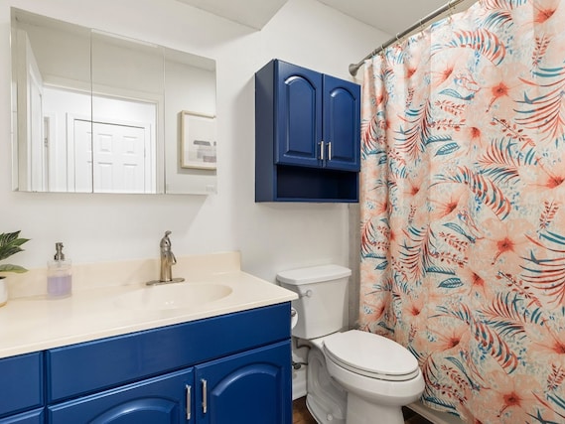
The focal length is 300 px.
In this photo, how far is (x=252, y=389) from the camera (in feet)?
3.53

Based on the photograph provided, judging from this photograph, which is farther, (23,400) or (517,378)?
(517,378)

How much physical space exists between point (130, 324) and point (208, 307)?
0.23 m

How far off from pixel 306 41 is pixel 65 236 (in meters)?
1.64

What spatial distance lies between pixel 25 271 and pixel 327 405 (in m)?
1.51

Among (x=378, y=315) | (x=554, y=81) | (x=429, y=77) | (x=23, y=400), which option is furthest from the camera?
(x=378, y=315)

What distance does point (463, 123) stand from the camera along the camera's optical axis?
1.36 metres

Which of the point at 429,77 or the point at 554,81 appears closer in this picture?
the point at 554,81

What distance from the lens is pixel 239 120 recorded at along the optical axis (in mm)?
1577

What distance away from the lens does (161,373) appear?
2.98 feet

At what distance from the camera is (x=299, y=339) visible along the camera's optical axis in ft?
5.66

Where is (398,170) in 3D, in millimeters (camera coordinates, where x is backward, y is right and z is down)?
(-1632, 639, -230)

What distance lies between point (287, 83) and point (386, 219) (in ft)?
3.08

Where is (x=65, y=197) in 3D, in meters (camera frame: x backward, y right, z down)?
(-1.19, -0.87, -0.06)

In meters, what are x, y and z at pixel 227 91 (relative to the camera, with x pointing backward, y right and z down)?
(-1.54, -0.28, -0.62)

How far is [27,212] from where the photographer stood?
114 centimetres

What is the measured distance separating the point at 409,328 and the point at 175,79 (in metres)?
1.71

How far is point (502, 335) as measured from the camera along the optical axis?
1214mm

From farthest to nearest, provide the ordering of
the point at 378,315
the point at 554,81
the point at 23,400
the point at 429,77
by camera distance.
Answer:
the point at 378,315 > the point at 429,77 > the point at 554,81 > the point at 23,400

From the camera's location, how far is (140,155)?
1303mm

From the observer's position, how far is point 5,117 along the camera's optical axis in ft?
3.60

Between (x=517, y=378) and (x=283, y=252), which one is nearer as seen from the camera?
(x=517, y=378)

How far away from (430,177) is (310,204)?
2.25 feet
